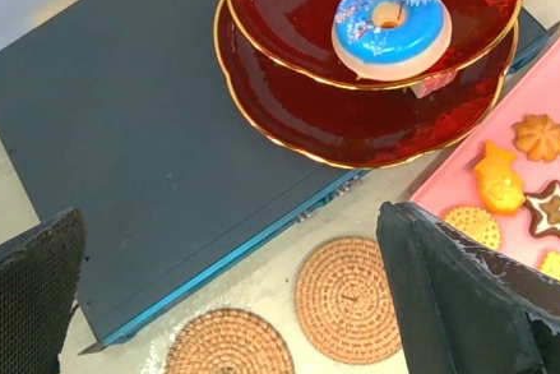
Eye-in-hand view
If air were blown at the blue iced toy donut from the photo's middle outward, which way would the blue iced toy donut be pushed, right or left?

Right.

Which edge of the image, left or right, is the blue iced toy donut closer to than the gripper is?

Right.

